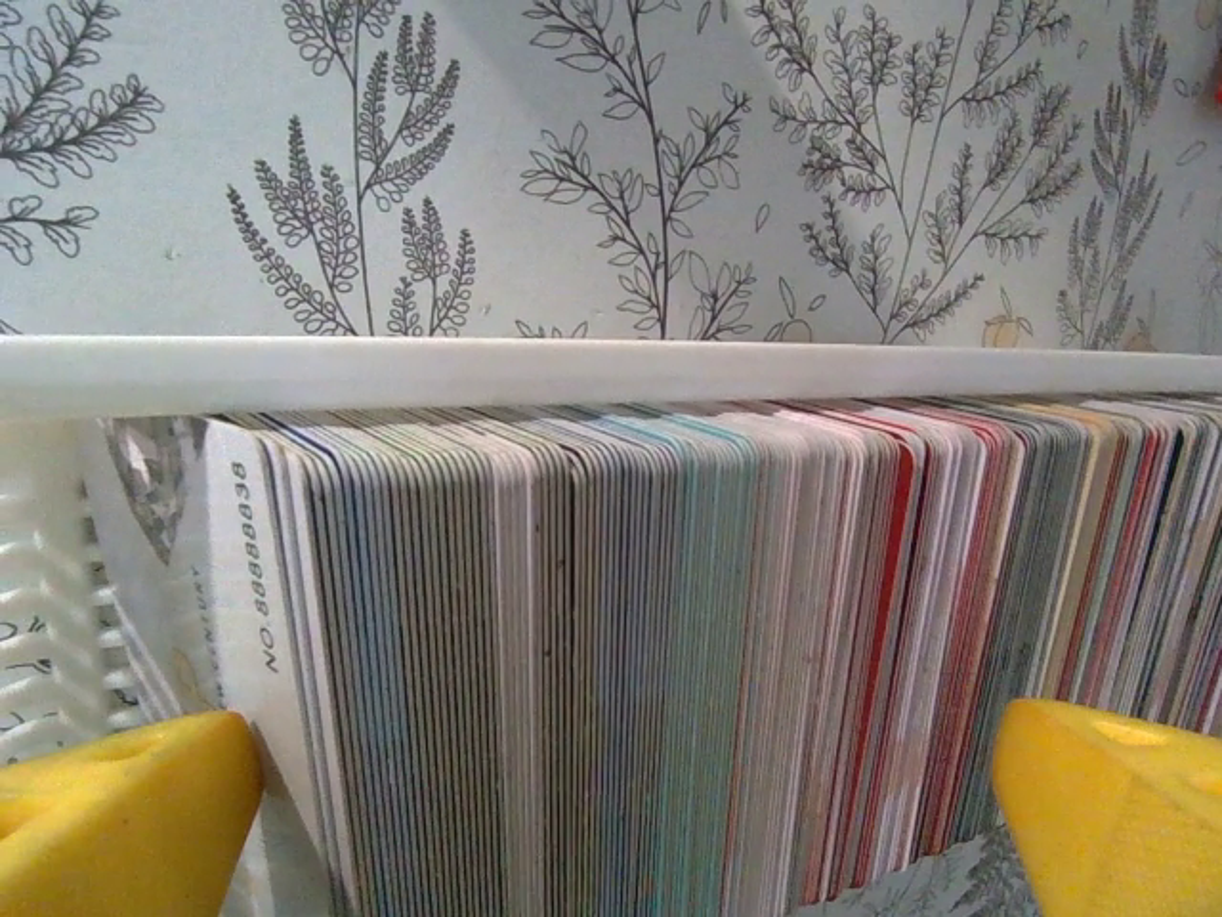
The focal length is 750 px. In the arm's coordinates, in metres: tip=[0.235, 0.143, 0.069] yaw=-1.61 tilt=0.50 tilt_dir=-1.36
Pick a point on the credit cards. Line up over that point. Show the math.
Credit cards: pixel (669, 652)
Spot straight below the gripper: (615, 729)
Gap right in the picture ≈ 0.008 m
Gap up in the picture ≈ 0.009 m
Picture right, in the arm's axes = (cos(yaw), sin(yaw)) = (cos(-1.61), sin(-1.61)) = (-0.039, -0.999)
Picture up, in the arm's axes = (-sin(yaw), cos(yaw)) = (0.999, -0.039)
Move = gap right × picture right + gap up × picture up = 0.008 × (-0.039, -0.999) + 0.009 × (0.999, -0.039) = (0.009, -0.008) m
Target = tip + move = (0.235, 0.143) + (0.009, -0.008) = (0.244, 0.135) m
Distance to move = √(0.009² + (-0.008)²) = 0.012 m
Lined up already (within 0.02 m)? 0.012 < 0.02, so yes
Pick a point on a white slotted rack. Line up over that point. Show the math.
White slotted rack: pixel (573, 367)
Spot straight below the gripper: (615, 729)
Gap right in the picture ≈ 0.005 m (measured parallel to the ground, though from here the point appears left of the landing spot)
Gap up in the picture ≈ 0.042 m
Picture right, in the arm's axes = (cos(yaw), sin(yaw)) = (cos(-1.61), sin(-1.61)) = (-0.039, -0.999)
Picture up, in the arm's axes = (-sin(yaw), cos(yaw)) = (0.999, -0.039)
Move = gap right × picture right + gap up × picture up = 0.005 × (-0.039, -0.999) + 0.042 × (0.999, -0.039) = (0.042, -0.007) m
Target = tip + move = (0.235, 0.143) + (0.042, -0.007) = (0.277, 0.136) m
Distance to move = √(0.042² + (-0.007)²) = 0.043 m
Lined up already (within 0.02 m)? 0.043 ≥ 0.02, so no
